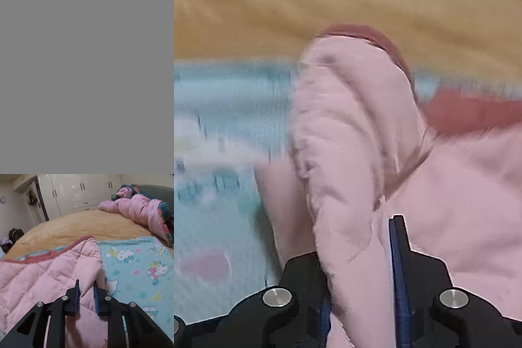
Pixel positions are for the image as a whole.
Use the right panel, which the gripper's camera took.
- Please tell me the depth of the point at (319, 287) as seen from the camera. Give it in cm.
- Approx. 8.8 centimetres.
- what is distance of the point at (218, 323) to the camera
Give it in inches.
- Approx. 3.0 inches.
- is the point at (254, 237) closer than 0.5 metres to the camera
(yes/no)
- Yes.
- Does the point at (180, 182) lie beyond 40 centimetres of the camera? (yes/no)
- No.
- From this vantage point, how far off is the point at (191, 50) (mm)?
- Approx. 407 millimetres.
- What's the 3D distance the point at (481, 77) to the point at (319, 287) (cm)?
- Approx. 48.8 centimetres.
